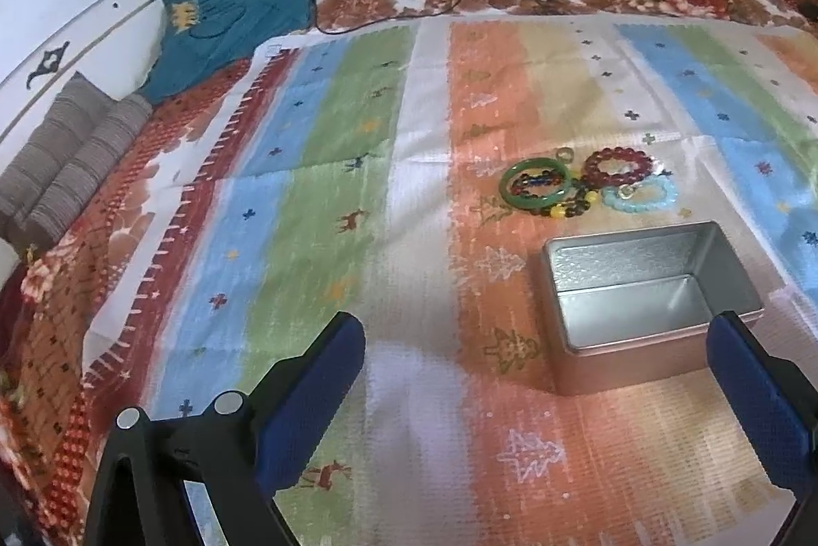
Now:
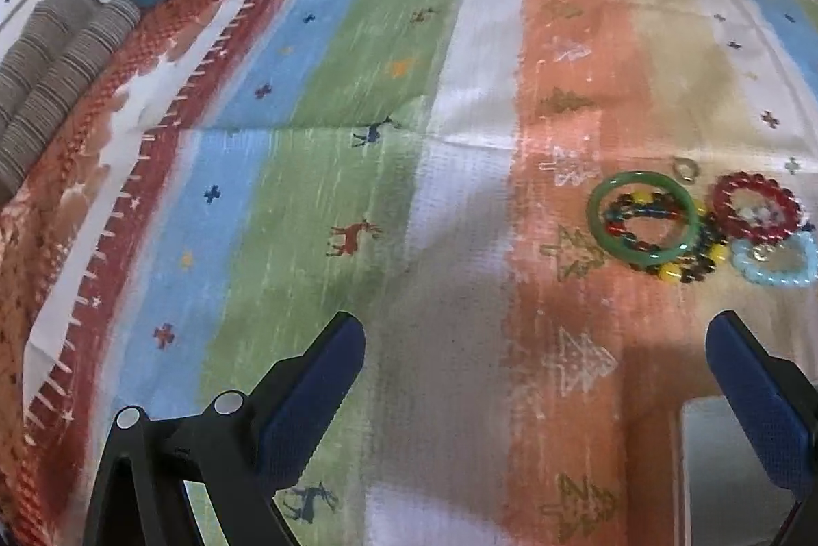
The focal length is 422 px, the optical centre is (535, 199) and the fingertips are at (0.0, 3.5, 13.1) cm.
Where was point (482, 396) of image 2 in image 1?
[438, 287]
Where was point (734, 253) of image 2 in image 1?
[604, 195]
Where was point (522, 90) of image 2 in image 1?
[452, 127]
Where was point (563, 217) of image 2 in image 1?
[483, 191]
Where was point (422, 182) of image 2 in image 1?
[392, 184]
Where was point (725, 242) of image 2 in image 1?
[596, 189]
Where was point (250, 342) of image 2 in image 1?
[284, 290]
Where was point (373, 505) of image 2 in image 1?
[371, 357]
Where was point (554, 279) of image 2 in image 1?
[480, 223]
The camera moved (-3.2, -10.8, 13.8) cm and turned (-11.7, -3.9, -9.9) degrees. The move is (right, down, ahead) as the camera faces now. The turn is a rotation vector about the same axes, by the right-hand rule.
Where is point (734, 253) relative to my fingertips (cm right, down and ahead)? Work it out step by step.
Match in image 1: (604, 195)
Lens distortion: large, but it has little effect on this depth
Without the rotation = (604, 195) rotated by (11.7, 3.9, 9.9) degrees = (643, 122)
Disparity in y = 122 − 253 = -131 px
Pixels from centre = 122 − 199 = -77 px
Depth = (focal length × move down − pixels from centre × move ahead) / disparity = (422 × (-10.8) − (-77) × 13.8) / (-131) = (-4557.6 − (-1062.6)) / (-131) = -3495 / (-131) = 26.7 cm
Right of the camera ≈ 13.8 cm
Down from the camera ≈ 3.7 cm
Offset = (right, down, depth) − fingertips = (13.8, 3.7, 26.7) − (0.0, 3.5, 13.1) = (13.8, 0.2, 13.6) cm
If I closed now, would that point be between the fingertips? no
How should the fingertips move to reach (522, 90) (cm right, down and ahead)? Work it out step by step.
Match in image 1: (452, 127)
Lens distortion: small
Without the rotation = (452, 127) rotated by (11.7, 3.9, 9.9) degrees = (499, 24)
Disparity in y = 24 − 90 = -66 px
Pixels from centre = 24 − 199 = -175 px
Depth = (focal length × move down − pixels from centre × move ahead) / disparity = (422 × (-10.8) − (-175) × 13.8) / (-66) = (-4557.6 − (-2415)) / (-66) = -2142.6 / (-66) = 32.5 cm
Right of the camera ≈ -1.0 cm
Down from the camera ≈ -8.6 cm
Offset = (right, down, depth) − fingertips = (-1.0, -8.6, 32.5) − (0.0, 3.5, 13.1) = (-1.0, -12.1, 19.4) cm
If I closed now, would that point be between the fingertips? no
